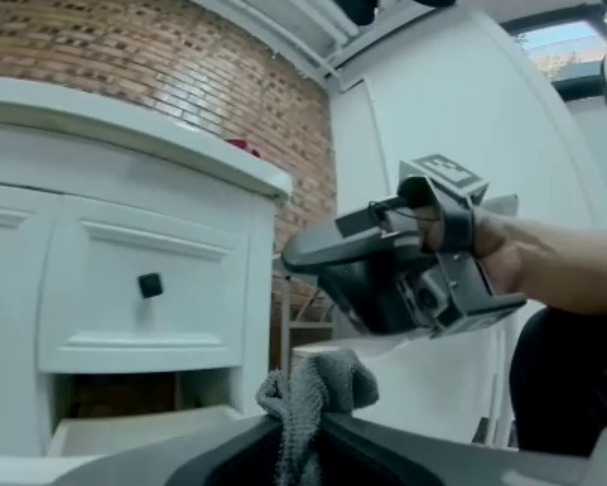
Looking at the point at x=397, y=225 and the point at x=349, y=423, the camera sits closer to the point at x=349, y=423.
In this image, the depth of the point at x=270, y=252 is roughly 431 millimeters.
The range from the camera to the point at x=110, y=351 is 199 millimeters.
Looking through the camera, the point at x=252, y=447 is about 57 millimeters away.
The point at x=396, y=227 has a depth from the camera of 166 millimeters.
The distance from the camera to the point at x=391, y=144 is 1544 millimeters.
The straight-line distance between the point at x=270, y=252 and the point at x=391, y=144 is 1487 millimeters.
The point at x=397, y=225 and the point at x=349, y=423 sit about 138 millimeters from each other.
